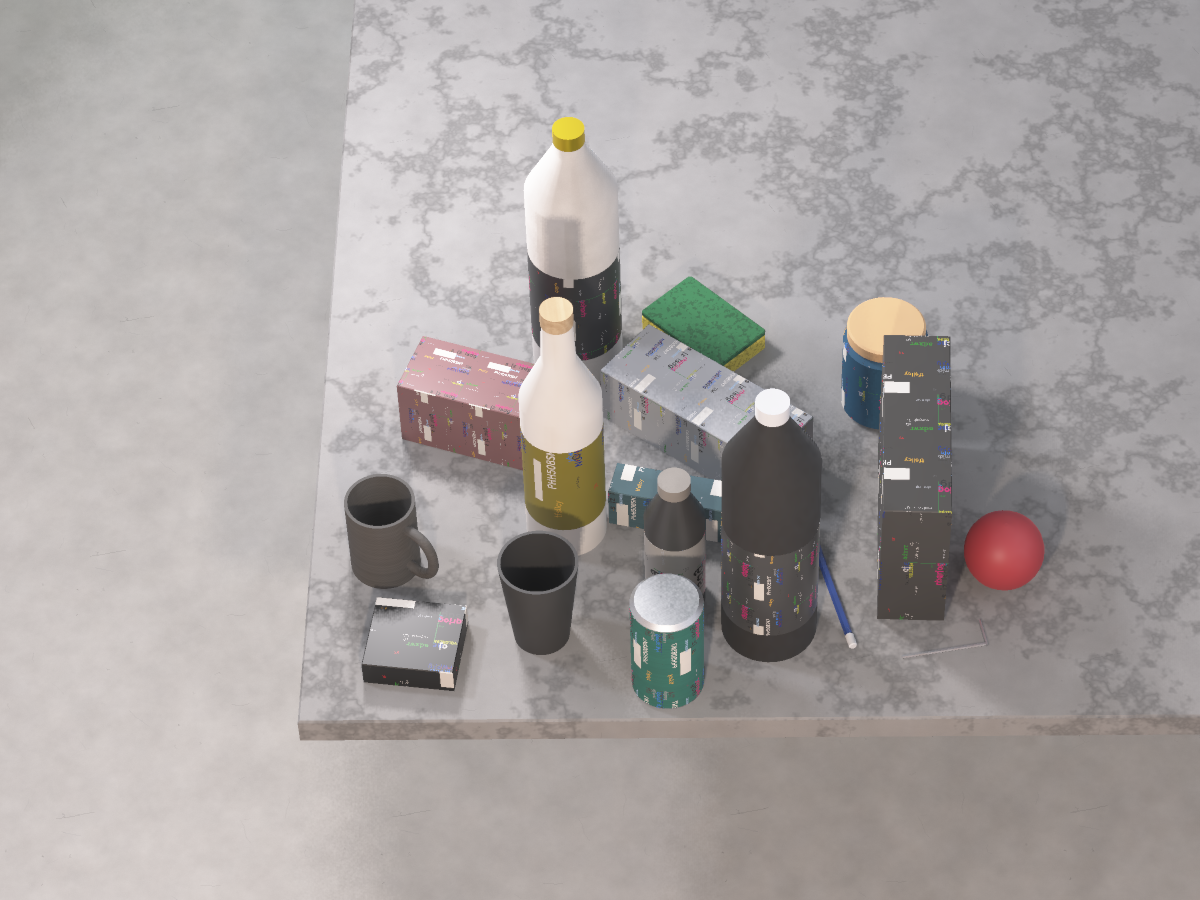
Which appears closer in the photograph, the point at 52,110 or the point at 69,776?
the point at 69,776

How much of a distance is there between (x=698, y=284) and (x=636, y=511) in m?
0.295

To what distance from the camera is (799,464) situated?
316.1 centimetres

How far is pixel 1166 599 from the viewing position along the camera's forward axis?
337.7 cm

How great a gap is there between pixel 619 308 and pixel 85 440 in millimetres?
1083

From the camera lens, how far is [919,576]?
3.319 metres

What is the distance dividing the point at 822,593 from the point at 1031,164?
1.979ft

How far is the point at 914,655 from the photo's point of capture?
3.339 m

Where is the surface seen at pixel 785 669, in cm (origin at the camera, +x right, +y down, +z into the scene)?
(16.9, 20.0, 333.5)

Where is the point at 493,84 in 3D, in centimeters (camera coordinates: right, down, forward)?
(-11.2, -38.4, 384.4)

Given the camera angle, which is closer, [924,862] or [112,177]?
[924,862]

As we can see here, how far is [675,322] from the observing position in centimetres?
358.1

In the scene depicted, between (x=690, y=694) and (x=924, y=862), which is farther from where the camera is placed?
(x=924, y=862)

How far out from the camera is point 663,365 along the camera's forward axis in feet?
11.448

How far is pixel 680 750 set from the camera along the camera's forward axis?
4072 millimetres

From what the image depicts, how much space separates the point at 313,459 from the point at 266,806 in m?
0.503

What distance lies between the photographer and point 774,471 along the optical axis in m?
3.155
